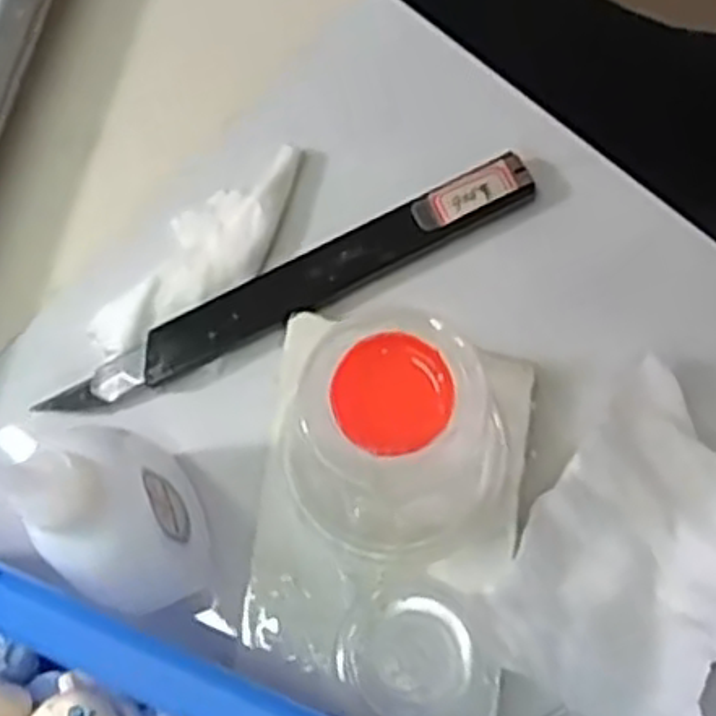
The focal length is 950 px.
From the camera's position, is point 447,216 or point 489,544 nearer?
point 489,544

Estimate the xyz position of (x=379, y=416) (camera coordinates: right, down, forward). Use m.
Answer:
(0.004, 0.012, 0.194)

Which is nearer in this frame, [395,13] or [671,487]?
[671,487]

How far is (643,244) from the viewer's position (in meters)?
0.28

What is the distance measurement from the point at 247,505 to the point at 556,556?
8.5cm

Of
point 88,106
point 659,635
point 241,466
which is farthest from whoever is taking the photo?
point 88,106

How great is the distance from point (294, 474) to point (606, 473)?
0.08m

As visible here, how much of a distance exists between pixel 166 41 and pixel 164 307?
91 mm

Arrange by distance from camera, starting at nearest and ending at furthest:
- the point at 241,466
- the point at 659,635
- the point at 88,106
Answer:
the point at 659,635
the point at 241,466
the point at 88,106

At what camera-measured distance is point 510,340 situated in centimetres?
27.1

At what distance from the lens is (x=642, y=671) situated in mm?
235

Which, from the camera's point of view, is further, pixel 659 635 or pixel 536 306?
pixel 536 306

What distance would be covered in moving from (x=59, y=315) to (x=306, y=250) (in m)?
0.07

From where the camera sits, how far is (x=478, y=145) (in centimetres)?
28.8

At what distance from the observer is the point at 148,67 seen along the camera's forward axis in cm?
30.2

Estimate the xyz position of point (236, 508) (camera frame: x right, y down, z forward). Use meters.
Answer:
(-0.034, 0.042, 0.263)

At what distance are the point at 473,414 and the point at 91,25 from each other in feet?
0.56

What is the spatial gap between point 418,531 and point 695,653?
0.07m

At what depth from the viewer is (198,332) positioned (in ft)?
0.88

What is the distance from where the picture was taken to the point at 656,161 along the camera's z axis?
1.527 ft

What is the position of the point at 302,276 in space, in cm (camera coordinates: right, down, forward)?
(-1.5, -2.2, 27.0)

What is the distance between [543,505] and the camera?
0.810ft

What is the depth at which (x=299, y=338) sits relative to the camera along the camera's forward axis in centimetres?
26.4
